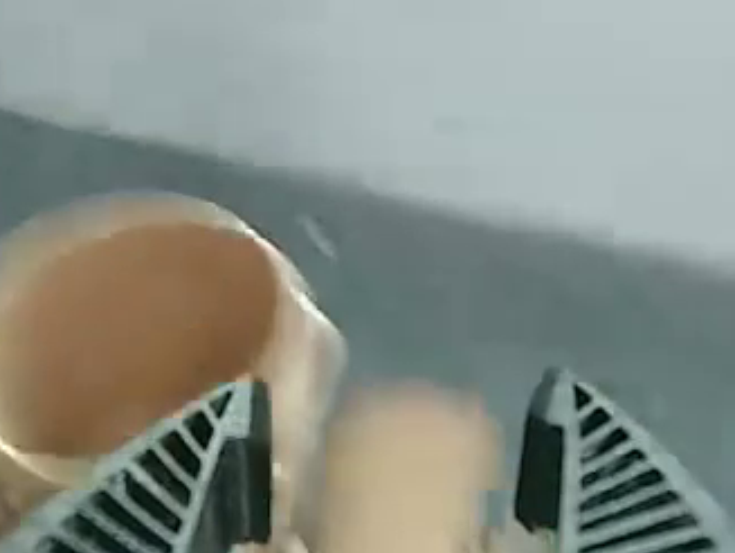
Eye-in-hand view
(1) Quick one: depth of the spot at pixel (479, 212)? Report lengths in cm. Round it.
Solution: 55
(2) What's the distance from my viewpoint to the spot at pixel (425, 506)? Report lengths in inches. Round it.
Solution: 13
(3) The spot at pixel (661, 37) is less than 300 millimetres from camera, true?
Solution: Nope
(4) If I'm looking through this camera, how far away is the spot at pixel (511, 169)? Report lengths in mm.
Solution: 523
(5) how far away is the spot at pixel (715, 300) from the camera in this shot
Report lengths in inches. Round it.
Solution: 20
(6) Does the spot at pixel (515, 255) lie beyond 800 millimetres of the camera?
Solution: Nope
